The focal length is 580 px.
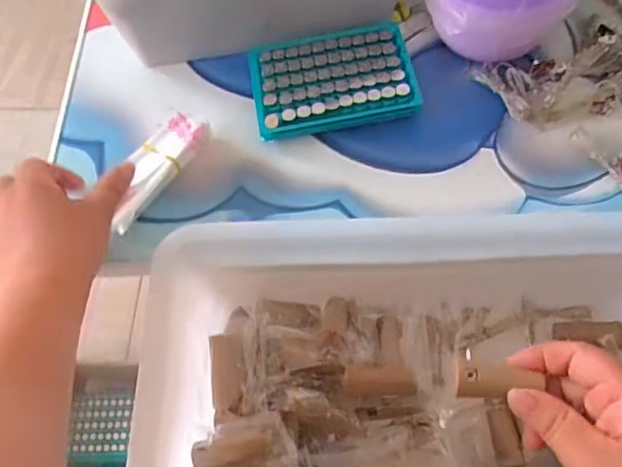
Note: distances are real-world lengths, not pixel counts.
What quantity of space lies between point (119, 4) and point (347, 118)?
0.20m

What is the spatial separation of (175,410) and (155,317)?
0.06 metres

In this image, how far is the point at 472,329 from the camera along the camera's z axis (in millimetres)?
457

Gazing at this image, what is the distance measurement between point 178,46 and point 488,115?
0.27 metres

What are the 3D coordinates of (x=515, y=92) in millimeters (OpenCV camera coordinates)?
(166, -114, 468)

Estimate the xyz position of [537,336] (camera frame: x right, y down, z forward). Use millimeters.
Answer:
(181, 82, 460)

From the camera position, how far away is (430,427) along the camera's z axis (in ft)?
1.39

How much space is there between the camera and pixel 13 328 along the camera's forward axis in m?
0.31

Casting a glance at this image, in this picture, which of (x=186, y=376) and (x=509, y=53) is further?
(x=509, y=53)

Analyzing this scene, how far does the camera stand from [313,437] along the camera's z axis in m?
0.42

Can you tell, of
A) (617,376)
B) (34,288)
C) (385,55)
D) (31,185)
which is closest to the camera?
(617,376)

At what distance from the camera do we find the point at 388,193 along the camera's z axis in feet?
1.50

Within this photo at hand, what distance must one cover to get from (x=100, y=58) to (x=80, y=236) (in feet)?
0.78

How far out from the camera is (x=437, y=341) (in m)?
0.45

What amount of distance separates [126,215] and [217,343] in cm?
12.0

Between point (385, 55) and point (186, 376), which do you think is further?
point (385, 55)

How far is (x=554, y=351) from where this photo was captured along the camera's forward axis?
0.32 meters

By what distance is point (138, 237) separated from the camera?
43.4 centimetres

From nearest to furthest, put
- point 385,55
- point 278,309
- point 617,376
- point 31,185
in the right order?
1. point 617,376
2. point 31,185
3. point 278,309
4. point 385,55

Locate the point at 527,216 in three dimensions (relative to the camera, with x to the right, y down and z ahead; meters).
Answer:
(0.158, -0.012, 0.423)

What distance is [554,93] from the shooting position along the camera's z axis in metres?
0.46

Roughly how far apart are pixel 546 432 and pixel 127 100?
42.1cm

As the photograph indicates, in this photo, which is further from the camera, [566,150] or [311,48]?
[311,48]
